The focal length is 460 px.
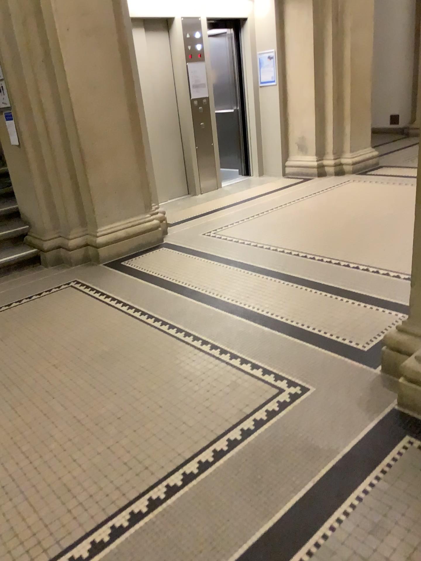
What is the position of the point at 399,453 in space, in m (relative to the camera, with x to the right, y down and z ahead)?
(0.71, 0.67, 1.74)

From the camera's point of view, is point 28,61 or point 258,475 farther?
point 28,61

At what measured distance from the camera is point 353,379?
7.23 feet

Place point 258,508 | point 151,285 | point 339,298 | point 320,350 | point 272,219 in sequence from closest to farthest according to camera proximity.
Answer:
point 258,508 → point 320,350 → point 339,298 → point 151,285 → point 272,219

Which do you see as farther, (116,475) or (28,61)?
(28,61)

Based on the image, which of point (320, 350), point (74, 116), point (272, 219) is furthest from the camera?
point (272, 219)

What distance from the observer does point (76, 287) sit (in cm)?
370

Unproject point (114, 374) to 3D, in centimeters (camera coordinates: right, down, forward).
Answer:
(-51, 53, 247)

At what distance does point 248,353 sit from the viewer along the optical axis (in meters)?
2.53

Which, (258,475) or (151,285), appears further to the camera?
(151,285)

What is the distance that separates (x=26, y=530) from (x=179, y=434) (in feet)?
2.17

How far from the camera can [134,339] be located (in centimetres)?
281

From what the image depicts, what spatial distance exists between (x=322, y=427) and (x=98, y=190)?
3073mm

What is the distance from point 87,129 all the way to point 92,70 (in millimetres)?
480

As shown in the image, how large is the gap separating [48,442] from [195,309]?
134 cm

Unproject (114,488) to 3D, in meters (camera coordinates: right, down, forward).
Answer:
(-0.36, 0.80, 1.74)

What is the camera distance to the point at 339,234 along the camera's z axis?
4184 millimetres

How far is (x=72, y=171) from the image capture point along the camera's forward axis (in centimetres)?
413

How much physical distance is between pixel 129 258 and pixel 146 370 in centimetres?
187

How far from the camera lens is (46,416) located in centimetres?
219

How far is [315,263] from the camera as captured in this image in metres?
3.62

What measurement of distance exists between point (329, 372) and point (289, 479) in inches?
27.7

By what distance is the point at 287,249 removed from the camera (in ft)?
13.0
